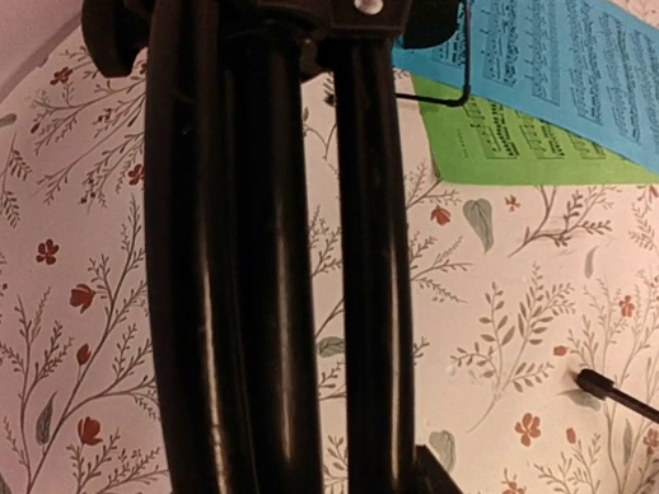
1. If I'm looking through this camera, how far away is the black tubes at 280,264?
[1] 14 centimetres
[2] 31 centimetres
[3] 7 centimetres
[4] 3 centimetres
3
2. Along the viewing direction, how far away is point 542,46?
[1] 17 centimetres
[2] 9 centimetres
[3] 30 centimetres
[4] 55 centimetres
3
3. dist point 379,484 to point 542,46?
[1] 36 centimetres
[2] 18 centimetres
1
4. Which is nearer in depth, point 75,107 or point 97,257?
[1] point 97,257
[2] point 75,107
1
